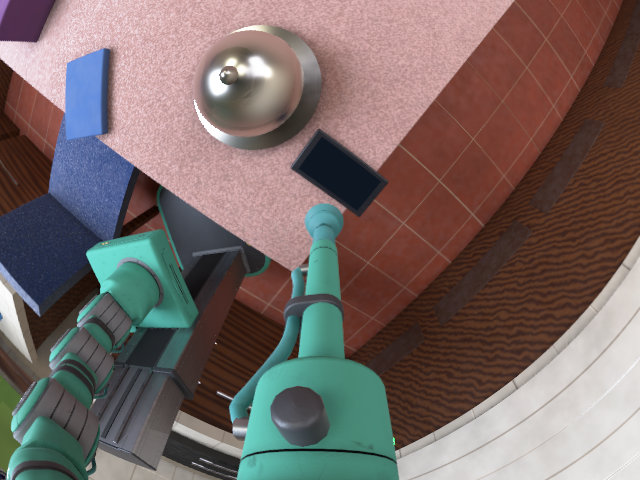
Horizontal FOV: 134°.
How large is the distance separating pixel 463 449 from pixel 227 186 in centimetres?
115.3

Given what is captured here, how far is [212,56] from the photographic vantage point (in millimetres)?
334

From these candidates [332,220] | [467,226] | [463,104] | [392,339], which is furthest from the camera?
[392,339]

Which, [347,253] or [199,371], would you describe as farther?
[347,253]

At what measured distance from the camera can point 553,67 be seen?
0.957 m

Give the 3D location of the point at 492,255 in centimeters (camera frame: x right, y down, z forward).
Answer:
(90.1, 8.1, 122.7)

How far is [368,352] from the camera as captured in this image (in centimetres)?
169.7

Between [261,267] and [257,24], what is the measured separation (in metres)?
1.011

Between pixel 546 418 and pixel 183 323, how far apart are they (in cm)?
117.9

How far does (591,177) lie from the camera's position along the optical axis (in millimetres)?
804

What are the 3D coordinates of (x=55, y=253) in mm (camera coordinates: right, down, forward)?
(-1045, 53, 715)

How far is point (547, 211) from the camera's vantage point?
100.4 cm

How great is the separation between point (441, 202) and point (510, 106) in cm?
69.7

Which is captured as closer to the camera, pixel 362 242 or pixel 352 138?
pixel 352 138

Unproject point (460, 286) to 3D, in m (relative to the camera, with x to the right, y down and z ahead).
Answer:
(0.759, 0.251, 1.326)

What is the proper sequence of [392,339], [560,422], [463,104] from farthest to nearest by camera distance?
1. [392,339]
2. [463,104]
3. [560,422]

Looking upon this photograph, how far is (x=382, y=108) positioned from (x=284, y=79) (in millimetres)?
210

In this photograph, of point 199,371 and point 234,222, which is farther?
point 199,371

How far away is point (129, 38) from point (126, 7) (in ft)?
0.317

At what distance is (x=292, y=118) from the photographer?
18.87 inches

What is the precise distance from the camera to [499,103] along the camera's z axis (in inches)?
43.53

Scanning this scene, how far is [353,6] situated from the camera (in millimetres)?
392

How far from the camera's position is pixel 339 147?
1.678ft
